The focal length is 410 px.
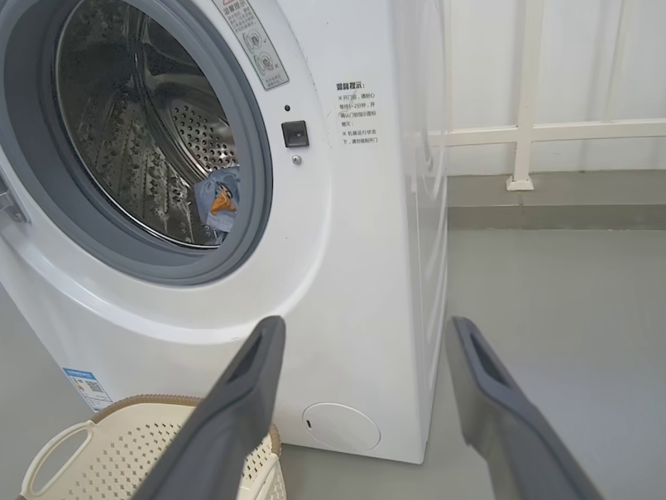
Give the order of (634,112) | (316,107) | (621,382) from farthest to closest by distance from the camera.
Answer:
(634,112) > (621,382) > (316,107)

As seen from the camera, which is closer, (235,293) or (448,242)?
(235,293)

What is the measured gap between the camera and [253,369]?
0.269 ft

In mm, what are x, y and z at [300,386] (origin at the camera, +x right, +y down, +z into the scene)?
(-40, 167, 494)

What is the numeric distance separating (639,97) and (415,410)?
983 millimetres

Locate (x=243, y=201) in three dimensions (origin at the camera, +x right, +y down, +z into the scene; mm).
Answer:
(-85, -45, 394)

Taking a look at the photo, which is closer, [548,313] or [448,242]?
[548,313]

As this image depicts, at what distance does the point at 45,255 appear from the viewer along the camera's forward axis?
1.723 feet

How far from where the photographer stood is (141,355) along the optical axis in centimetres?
55.5

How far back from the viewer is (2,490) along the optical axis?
0.613 meters

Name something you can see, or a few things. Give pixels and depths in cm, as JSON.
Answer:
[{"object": "white railing", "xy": [650, 127], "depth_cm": 96.1}]

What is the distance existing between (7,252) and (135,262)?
0.178 metres

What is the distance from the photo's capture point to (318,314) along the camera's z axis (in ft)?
1.390

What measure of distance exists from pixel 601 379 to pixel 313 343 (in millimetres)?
478

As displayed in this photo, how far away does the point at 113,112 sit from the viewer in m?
0.647

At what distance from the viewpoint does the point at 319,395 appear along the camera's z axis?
1.615ft

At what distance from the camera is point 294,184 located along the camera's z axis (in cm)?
37.3

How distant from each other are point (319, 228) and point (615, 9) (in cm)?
95.9
